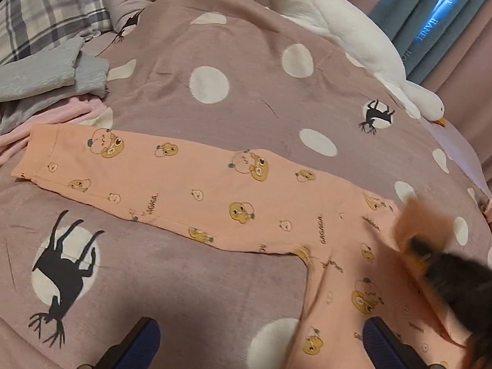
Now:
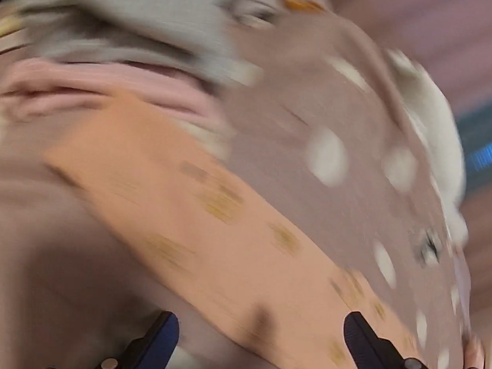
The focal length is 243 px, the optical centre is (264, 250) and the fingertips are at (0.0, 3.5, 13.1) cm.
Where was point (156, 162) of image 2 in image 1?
[67, 149]
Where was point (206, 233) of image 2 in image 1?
[100, 168]
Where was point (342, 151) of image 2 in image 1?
[223, 75]
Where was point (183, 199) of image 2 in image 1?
[84, 158]
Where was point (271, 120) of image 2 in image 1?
[149, 86]
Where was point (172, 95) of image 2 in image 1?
[68, 112]
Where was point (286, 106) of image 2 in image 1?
[160, 71]
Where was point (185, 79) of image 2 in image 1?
[76, 99]
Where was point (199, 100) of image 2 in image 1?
[87, 104]
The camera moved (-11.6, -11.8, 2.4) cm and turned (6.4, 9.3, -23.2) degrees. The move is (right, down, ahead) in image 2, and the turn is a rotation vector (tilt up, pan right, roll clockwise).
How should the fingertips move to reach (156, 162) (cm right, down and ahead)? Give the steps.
Same point in image 1: (67, 149)
Lens distortion: too large to triangulate
Depth ≈ 14.5 cm
Right of the camera ≈ -7.3 cm
Down from the camera ≈ -5.9 cm
From the fingertips = (right, down, depth) − fingertips = (-7.3, -5.9, 14.5) − (0.0, 3.5, 13.1) = (-7.3, -9.4, 1.4) cm
Would the fingertips close on that exact spot? no
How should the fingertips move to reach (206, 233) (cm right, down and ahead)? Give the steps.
Same point in image 1: (100, 168)
Lens distortion: too large to triangulate
Depth ≈ 15.9 cm
Right of the camera = (x − centre x) × depth / focal length = (206 − 264) × 15.9 / 243 = -3.8 cm
Down from the camera = (y − centre y) × depth / focal length = (233 − 250) × 15.9 / 243 = -1.1 cm
From the fingertips = (right, down, depth) − fingertips = (-3.8, -1.1, 15.9) − (0.0, 3.5, 13.1) = (-3.8, -4.6, 2.8) cm
Would the fingertips close on that exact spot? no
